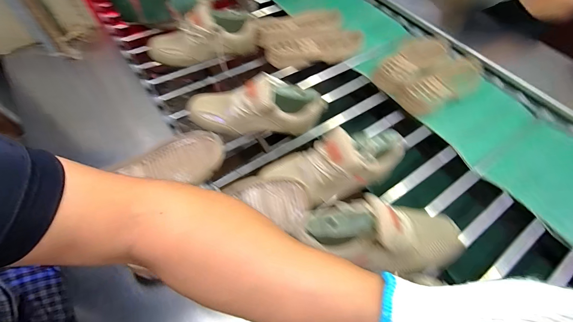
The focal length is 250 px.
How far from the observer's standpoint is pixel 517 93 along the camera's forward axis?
0.682 m

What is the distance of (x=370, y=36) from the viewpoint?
78.3 cm

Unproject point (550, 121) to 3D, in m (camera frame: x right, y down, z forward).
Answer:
(0.679, -0.102, 0.651)

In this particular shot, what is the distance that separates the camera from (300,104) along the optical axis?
50.9 cm

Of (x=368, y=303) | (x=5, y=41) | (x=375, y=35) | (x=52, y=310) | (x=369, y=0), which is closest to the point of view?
(x=368, y=303)

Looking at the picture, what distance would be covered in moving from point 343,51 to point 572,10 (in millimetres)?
709

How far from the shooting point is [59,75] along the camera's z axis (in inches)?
24.79

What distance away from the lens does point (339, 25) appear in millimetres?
775

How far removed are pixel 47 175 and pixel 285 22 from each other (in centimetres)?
77.2

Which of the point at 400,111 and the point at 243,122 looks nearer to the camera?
the point at 243,122

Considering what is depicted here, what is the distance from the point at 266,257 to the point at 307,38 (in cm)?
68.8

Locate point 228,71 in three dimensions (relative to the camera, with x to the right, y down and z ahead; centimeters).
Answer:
(-15.3, -23.8, 67.4)

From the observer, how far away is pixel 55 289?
1.441ft

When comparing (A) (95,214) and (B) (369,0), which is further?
(B) (369,0)

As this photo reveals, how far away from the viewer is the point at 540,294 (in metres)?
0.147

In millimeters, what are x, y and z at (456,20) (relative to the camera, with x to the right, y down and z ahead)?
(549, -455, 819)

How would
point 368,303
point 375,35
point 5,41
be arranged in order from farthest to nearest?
point 375,35, point 5,41, point 368,303

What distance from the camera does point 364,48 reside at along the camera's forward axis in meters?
0.751

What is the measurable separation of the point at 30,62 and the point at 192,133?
1.525 feet

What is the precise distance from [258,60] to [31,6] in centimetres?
48.1

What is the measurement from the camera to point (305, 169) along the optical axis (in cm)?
46.6

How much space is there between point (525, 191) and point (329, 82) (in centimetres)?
50.1

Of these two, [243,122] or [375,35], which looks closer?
[243,122]
